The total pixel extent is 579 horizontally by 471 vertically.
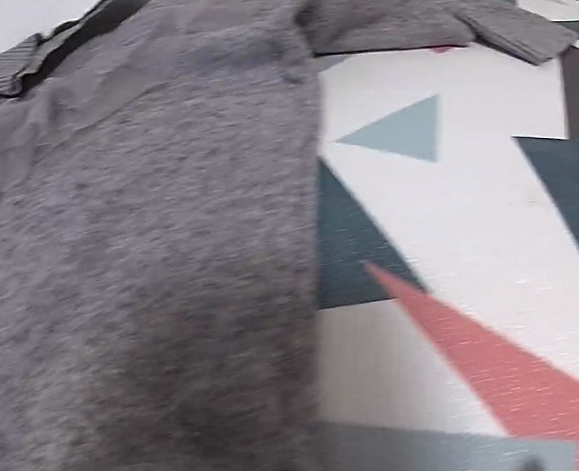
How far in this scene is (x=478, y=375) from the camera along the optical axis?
0.369 feet

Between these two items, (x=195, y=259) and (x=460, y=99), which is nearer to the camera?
(x=195, y=259)

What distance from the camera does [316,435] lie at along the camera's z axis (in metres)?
0.109

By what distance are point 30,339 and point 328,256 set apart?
110 mm

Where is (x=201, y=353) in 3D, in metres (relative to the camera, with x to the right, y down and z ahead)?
(-0.026, 0.033, 0.126)

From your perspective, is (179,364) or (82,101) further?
(82,101)

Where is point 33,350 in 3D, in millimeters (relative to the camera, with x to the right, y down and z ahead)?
(-91, 34, 137)

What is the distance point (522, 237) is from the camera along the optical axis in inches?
5.61

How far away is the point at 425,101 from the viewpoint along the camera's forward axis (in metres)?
0.201

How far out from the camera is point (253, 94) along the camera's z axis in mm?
213

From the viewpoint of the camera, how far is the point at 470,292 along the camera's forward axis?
131mm

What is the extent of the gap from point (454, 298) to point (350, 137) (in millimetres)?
87

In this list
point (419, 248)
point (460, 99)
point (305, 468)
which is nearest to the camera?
point (305, 468)

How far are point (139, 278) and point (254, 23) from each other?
0.152 m

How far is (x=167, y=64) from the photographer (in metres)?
0.240

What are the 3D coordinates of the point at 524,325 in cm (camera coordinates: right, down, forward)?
(7.1, 2.5, 12.0)

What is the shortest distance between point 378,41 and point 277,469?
0.223 meters

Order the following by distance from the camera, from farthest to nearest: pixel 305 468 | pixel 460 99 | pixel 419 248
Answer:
pixel 460 99 → pixel 419 248 → pixel 305 468

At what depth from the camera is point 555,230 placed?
0.143m

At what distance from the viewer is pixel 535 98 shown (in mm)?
200

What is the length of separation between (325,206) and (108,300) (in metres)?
0.082

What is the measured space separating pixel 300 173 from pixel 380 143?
0.123ft

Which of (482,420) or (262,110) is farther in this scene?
(262,110)
